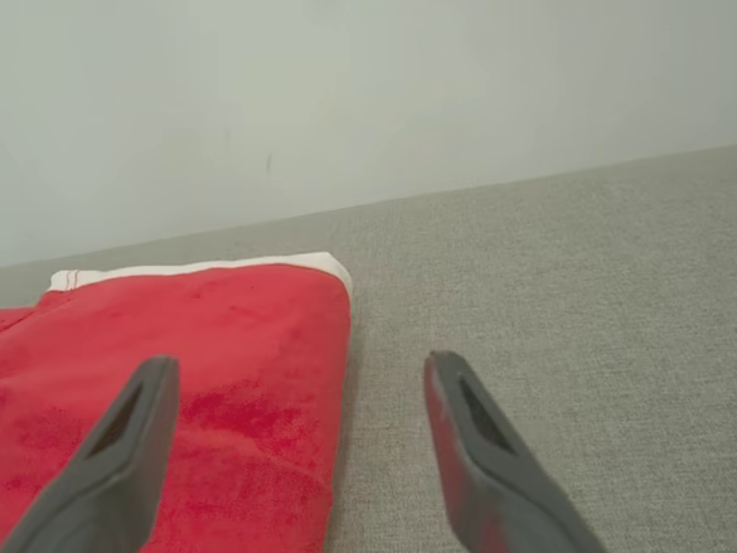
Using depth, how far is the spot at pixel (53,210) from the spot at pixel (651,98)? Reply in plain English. I'd say 23.2 inches.
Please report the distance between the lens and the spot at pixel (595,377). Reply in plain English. 9.6 inches from the camera.
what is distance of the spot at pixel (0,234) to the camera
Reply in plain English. Approximately 26.4 inches.
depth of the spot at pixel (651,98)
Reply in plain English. It's about 21.8 inches away.
